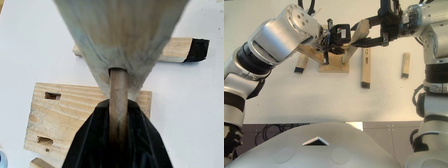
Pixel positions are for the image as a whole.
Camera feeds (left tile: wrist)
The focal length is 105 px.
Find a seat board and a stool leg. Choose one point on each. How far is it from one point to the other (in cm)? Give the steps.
Seat board: pixel (66, 109), depth ≈ 16.7 cm
Stool leg: pixel (176, 49), depth ≈ 15.5 cm
Offset in the image plane ≈ 18.7 cm
Depth offset = 16.7 - 15.5 = 1.2 cm
Total distance = √(offset in the image plane² + depth offset²) = √(18.7² + 1.2²) = 18.7 cm
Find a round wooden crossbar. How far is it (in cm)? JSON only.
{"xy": [118, 84], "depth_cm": 6.8}
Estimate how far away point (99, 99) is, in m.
0.16
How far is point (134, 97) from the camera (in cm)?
11.6
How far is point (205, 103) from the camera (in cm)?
15.7
